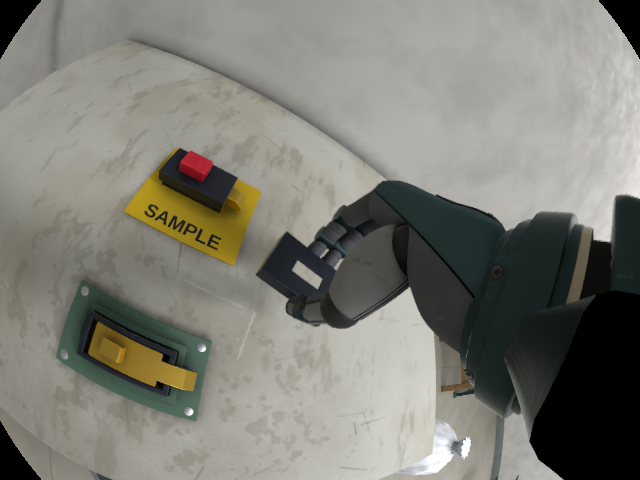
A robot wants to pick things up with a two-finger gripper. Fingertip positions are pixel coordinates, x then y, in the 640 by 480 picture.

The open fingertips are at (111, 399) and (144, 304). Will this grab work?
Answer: Yes

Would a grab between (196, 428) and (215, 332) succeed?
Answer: No

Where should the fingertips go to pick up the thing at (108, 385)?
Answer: [[120, 403], [145, 304]]

